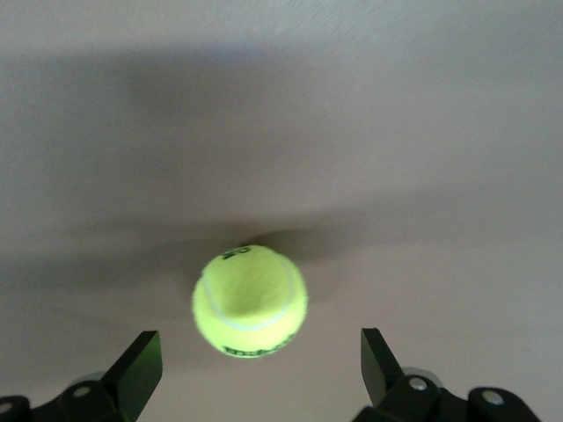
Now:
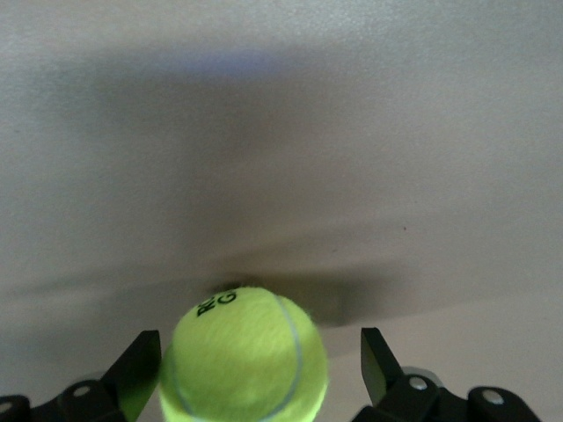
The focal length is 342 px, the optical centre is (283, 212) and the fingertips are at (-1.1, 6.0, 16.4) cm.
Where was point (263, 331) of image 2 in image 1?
[269, 270]
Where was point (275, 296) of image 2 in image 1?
[276, 252]
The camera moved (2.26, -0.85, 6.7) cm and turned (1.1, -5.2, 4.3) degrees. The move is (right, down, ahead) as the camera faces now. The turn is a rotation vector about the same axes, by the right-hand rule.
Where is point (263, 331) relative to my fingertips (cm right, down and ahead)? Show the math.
In image 1: (269, 270)
Lens distortion: small
With the camera's turn undone = (269, 270) rotated by (-1.1, 5.2, -4.3) degrees = (305, 277)
Parallax in y = 277 - 331 = -54 px
Pixels from centre = 277 - 212 = 65 px
Depth = (focal length · move down - pixels from centre · move ahead) / parallax = (342 · (-0.85) - 65 · 6.7) / (-54) = (-290.7 - 435.5) / (-54) = -726.2 / (-54) = 13.4 cm
Right of the camera = (x - centre x) · depth / focal length = (263 - 283) · 13.4 / 342 = -0.8 cm
Down from the camera = (y - centre y) · depth / focal length = (331 - 212) · 13.4 / 342 = 4.7 cm
Offset = (right, down, depth) - fingertips = (-0.8, 4.7, 13.4) - (-1.1, 6.0, 16.4) = (0.3, -1.3, -3.0) cm
Between the fingers? maybe
